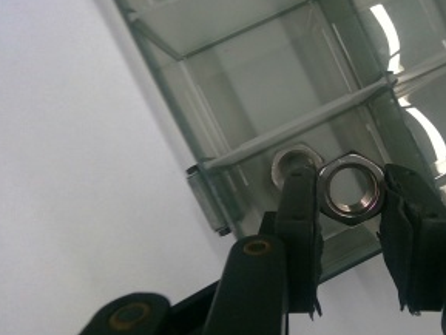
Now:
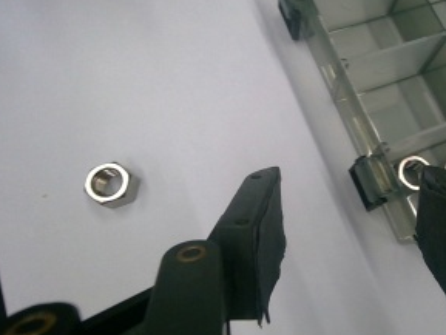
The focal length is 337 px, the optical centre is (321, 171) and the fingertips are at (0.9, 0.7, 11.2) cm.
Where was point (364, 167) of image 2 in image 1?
[200, 182]
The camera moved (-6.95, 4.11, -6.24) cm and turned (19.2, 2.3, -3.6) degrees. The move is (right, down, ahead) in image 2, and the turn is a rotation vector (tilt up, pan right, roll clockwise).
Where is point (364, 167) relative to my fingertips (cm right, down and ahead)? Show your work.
Same point in image 1: (200, 182)
Lens distortion: small
Without the rotation = (200, 182) rotated by (-19.2, -2.3, 3.6) degrees = (171, 293)
Parallax in x = 171 - 364 = -193 px
Pixels from centre = 171 - 321 = -150 px
Depth = (focal length * move right - pixels from centre * move ahead) / parallax = (337 * (-6.95) - (-150) * (-6.24)) / (-193) = (-2342.15 - 936) / (-193) = -3278.15 / (-193) = 17.0 cm
Right of the camera = (x - centre x) * depth / focal length = (364 - 321) * 17.0 / 337 = 2.2 cm
Down from the camera = (y - centre y) * depth / focal length = (167 - 171) * 17.0 / 337 = -0.2 cm
Offset = (right, down, depth) - fingertips = (2.2, -0.2, 17.0) - (0.9, 0.7, 11.2) = (1.3, -0.9, 5.8) cm
Would closing now pinch that exact spot? no
